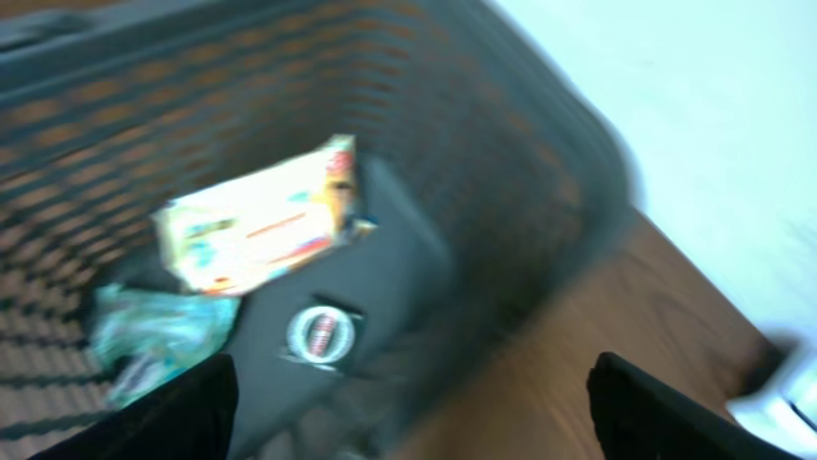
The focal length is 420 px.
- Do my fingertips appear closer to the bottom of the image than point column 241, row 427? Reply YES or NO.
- NO.
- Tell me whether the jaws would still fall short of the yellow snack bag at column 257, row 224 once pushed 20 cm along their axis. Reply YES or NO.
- YES
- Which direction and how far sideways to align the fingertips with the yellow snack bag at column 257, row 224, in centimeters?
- To line the gripper up with the yellow snack bag at column 257, row 224, it needs to move 15.6 cm to the left.
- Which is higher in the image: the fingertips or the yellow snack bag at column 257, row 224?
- The yellow snack bag at column 257, row 224 is higher in the image.
